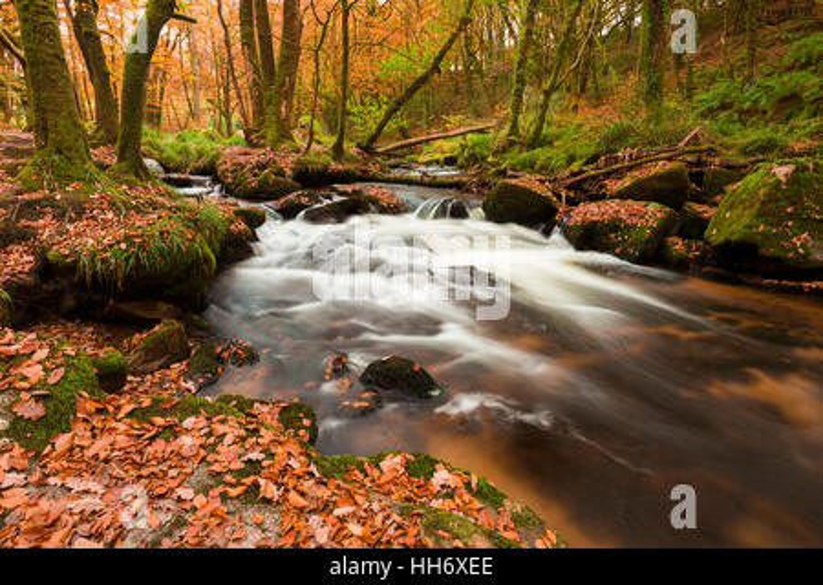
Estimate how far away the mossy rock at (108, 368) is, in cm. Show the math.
Edge pixels: (110, 348), (110, 393)
Physical span ≈ 34.3 cm
Apparent span = 393 − 348 = 45 px
Focal length ≈ 390 px
Depth = focal length × physical span ÷ apparent span = 390 × 34.3 ÷ 45 = 297.3 cm
